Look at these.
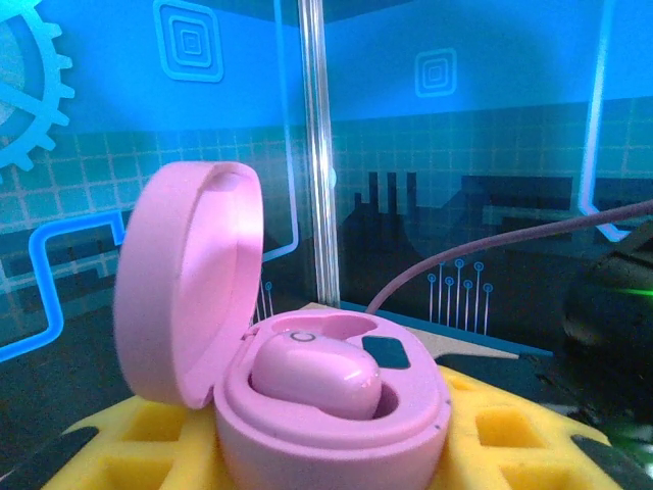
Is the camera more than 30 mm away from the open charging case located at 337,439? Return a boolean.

True

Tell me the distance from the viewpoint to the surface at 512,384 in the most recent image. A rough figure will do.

163 mm

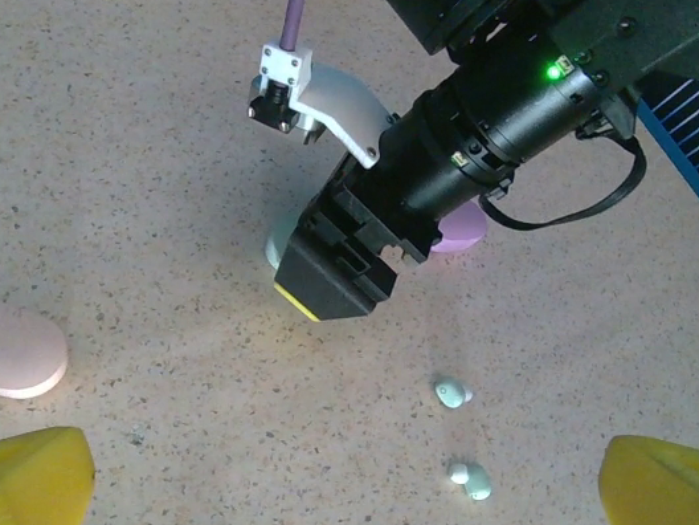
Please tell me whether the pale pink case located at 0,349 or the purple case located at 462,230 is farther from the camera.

The purple case

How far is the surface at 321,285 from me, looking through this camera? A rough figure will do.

275 mm

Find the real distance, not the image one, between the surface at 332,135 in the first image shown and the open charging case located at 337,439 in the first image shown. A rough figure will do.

847 mm

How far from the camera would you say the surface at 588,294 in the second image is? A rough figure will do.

454 mm

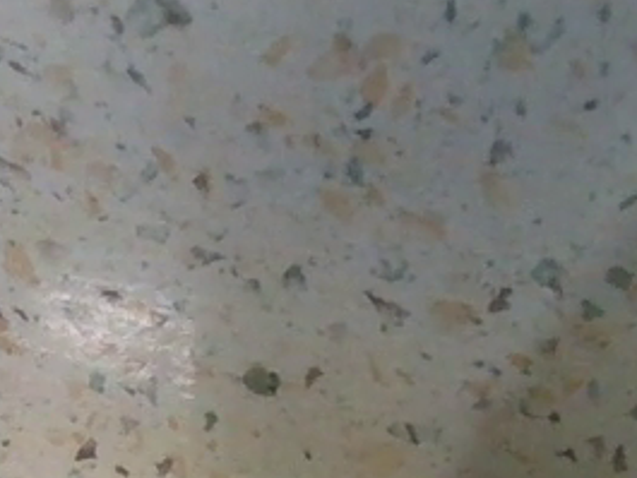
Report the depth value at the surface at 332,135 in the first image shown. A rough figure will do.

856 mm

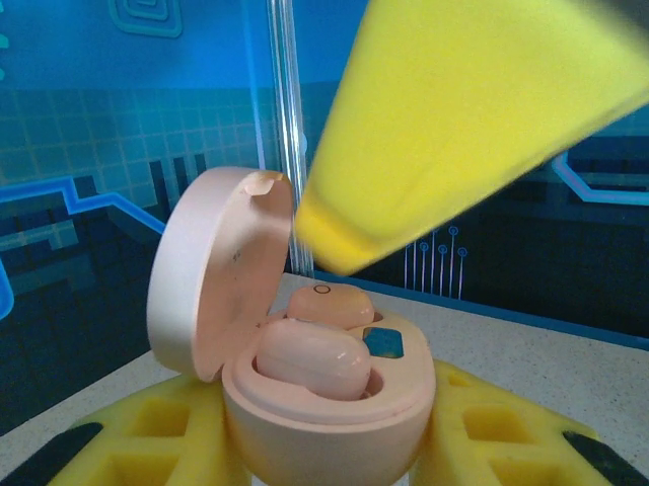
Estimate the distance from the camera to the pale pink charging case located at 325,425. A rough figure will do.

62 mm

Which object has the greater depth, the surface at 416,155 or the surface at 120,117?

The surface at 120,117

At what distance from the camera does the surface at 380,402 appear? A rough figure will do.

65 mm

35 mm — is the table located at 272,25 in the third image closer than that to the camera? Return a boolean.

False

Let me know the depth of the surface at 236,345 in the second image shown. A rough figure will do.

312 mm

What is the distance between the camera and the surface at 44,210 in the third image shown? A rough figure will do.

93 mm

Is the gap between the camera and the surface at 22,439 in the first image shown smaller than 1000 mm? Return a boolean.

True

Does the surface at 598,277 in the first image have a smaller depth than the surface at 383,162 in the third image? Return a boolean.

False

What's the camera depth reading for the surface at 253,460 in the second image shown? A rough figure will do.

285 mm

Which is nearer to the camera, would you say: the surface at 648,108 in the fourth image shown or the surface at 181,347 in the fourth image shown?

The surface at 181,347 in the fourth image shown

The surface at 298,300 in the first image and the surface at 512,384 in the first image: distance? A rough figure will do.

753 mm

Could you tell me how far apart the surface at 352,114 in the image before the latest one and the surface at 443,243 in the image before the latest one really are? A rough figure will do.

14 mm

